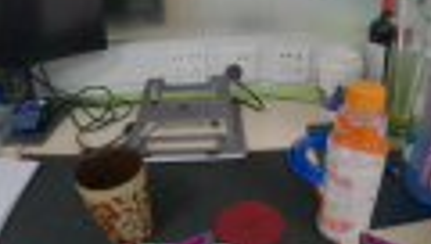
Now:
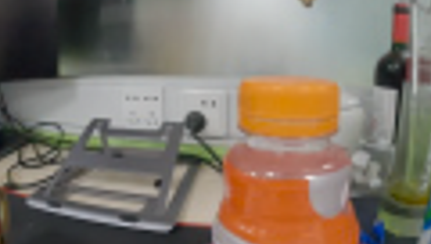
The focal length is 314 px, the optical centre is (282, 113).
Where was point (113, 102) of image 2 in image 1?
[160, 63]
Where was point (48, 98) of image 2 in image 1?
[94, 67]
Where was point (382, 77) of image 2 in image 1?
[374, 36]
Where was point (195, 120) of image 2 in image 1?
[234, 71]
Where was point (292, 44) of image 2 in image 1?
[305, 9]
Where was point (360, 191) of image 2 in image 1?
hidden
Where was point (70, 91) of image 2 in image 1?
[116, 58]
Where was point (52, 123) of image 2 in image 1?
[98, 87]
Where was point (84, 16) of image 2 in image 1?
out of view
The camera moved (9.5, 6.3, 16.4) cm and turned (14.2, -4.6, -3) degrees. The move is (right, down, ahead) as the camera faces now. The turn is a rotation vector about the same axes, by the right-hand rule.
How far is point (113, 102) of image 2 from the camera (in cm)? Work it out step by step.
Same point in image 1: (160, 63)
Lens distortion: too large to triangulate
Estimated depth ≈ 52.3 cm
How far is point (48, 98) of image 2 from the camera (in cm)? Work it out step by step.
Same point in image 1: (94, 67)
Lens distortion: too large to triangulate
Estimated depth ≈ 52.1 cm
